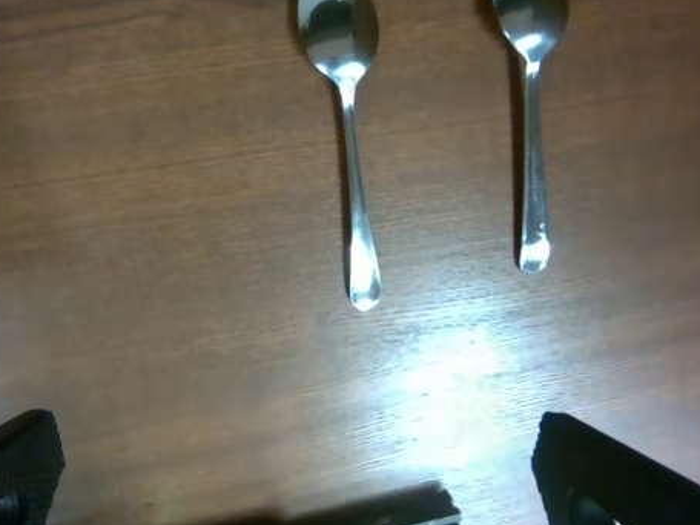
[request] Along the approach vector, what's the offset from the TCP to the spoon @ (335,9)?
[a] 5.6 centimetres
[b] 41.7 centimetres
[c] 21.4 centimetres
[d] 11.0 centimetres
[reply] c
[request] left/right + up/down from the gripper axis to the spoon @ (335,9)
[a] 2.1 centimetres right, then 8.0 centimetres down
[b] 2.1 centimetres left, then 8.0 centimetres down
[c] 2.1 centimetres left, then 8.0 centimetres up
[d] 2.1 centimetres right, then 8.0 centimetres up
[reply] d
